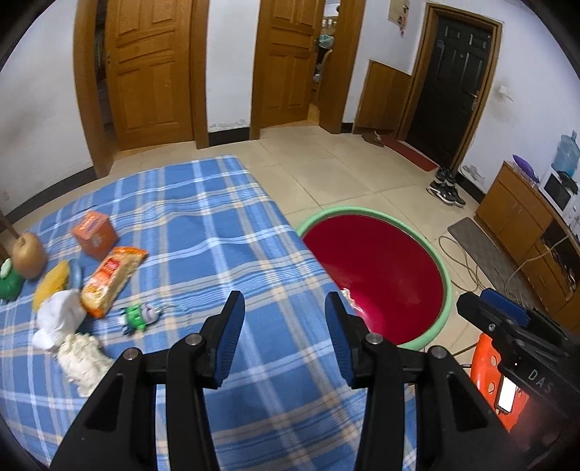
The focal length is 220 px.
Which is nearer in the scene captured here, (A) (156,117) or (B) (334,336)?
(B) (334,336)

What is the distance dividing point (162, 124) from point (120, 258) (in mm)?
1875

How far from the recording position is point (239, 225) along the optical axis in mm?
282

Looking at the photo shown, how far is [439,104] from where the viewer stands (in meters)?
1.776

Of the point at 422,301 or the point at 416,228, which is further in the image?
the point at 416,228

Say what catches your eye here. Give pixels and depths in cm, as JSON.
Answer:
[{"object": "blue plaid table", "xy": [203, 232], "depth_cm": 26.0}]

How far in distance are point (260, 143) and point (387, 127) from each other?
1.668 m

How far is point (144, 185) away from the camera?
0.316 m

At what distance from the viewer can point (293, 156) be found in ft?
5.302

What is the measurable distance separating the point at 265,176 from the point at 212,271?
123.8cm

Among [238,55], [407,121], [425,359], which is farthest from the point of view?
[407,121]

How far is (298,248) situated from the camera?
26.5cm

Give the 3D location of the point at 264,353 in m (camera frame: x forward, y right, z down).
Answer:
(0.178, -0.020, 0.101)

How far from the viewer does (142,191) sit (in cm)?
30.5

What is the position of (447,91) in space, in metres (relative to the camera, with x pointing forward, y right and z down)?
(1.596, 1.805, -1.663)

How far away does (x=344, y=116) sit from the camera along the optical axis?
201.3 centimetres

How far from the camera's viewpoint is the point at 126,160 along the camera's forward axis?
145.1cm

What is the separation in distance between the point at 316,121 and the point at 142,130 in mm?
1871
